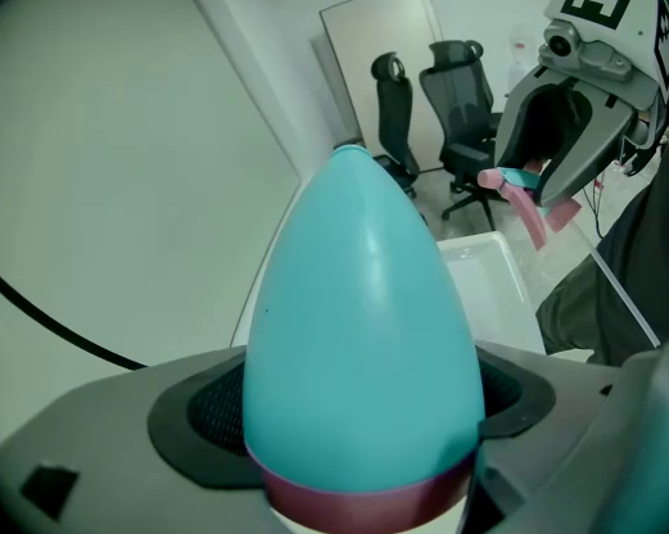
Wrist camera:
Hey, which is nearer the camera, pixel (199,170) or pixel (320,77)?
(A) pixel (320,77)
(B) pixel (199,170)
B
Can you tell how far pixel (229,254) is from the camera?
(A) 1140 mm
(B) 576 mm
A
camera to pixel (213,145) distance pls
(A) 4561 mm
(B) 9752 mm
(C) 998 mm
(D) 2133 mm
C
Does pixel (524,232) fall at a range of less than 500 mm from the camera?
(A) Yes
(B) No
B
